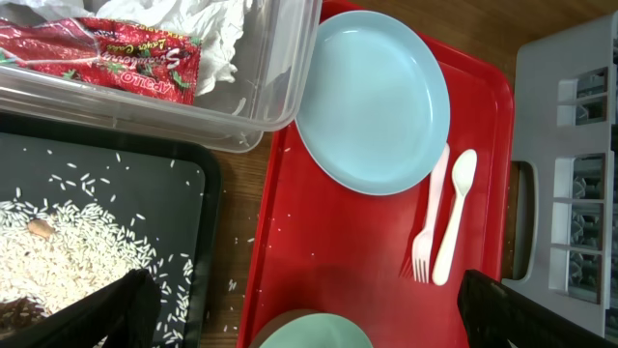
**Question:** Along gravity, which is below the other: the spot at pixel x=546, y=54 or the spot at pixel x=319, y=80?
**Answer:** The spot at pixel x=319, y=80.

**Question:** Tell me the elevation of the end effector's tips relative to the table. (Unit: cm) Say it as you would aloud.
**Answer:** Nineteen centimetres.

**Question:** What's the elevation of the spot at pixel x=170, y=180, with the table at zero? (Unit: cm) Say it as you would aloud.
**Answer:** Zero centimetres.

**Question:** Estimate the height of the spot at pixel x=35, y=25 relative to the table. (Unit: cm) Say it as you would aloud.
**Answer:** Three centimetres.

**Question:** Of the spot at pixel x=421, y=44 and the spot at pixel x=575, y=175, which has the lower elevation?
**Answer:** The spot at pixel x=421, y=44.

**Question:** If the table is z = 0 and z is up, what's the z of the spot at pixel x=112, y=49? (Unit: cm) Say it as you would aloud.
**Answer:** Four centimetres.

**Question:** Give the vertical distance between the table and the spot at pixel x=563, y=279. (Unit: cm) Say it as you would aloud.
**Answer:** Six centimetres.

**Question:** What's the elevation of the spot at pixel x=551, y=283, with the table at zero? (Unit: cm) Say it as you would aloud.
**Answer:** Five centimetres.

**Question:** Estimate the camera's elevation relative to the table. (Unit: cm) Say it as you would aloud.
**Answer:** Twenty-eight centimetres.

